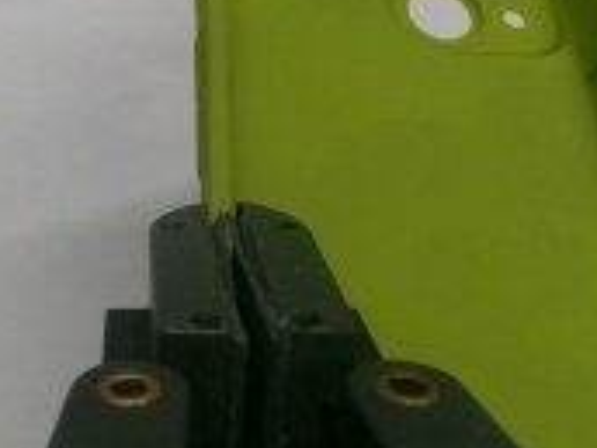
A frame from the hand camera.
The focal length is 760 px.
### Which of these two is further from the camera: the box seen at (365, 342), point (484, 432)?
not found

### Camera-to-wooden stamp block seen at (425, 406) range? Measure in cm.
wooden stamp block not found

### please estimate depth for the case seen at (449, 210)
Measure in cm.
11.6 centimetres

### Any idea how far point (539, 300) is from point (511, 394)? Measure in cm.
1.4 centimetres

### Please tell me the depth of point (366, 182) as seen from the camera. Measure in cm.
11.5 centimetres

